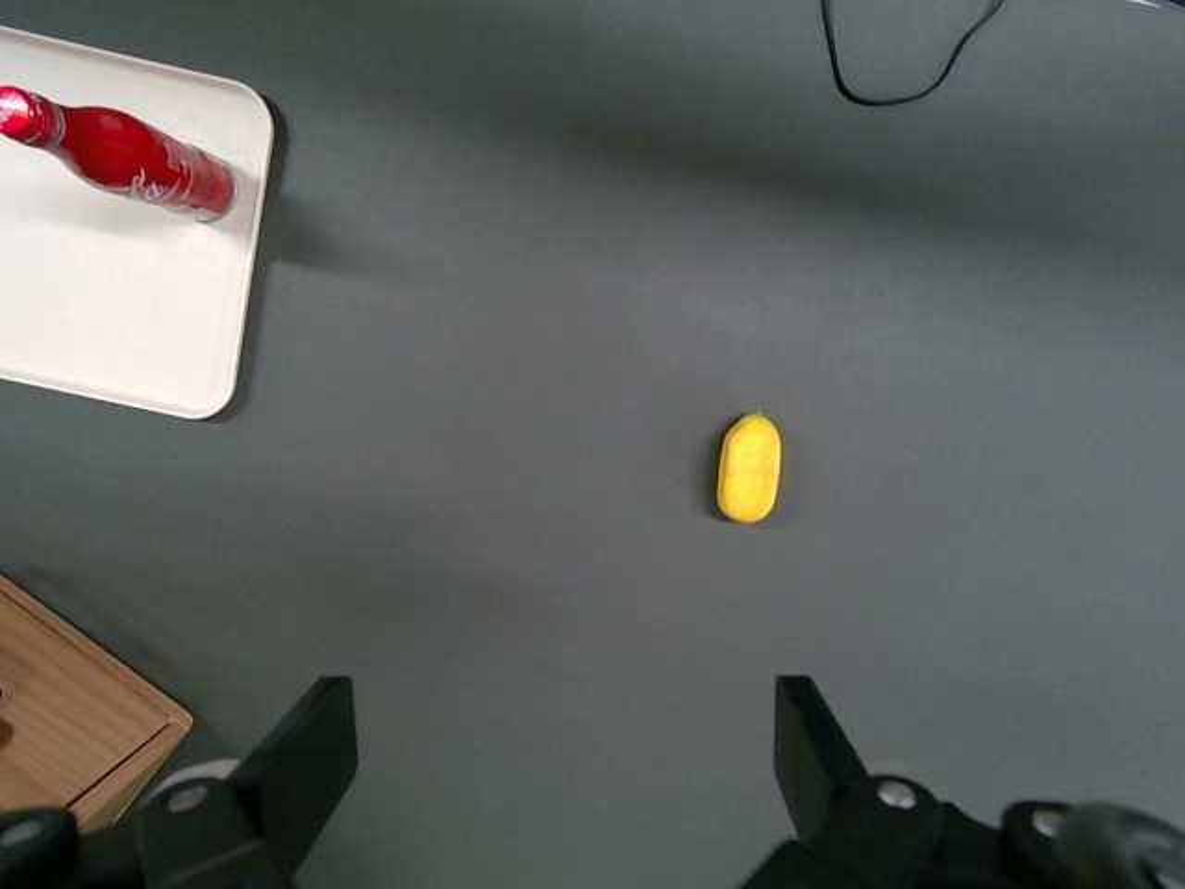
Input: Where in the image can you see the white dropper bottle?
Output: White dropper bottle not visible.
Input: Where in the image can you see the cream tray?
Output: (93, 315)
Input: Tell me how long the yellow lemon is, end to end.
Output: 3.4 inches.
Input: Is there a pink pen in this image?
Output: Nope.
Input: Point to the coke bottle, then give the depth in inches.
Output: (124, 154), 17.6 inches
